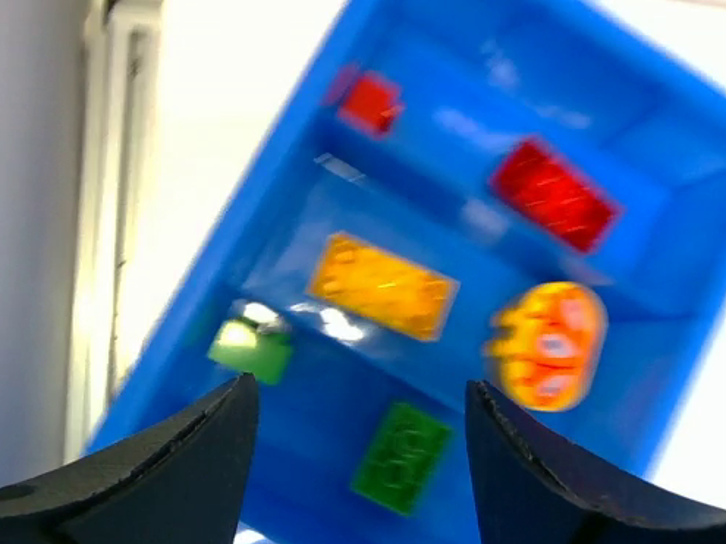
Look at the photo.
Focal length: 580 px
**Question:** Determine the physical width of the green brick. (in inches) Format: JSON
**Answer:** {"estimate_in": 1.3}

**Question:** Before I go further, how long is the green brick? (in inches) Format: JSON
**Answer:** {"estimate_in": 1.9}

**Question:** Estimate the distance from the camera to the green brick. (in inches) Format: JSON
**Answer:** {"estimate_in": 10.9}

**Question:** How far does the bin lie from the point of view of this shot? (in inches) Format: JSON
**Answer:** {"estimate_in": 9.6}

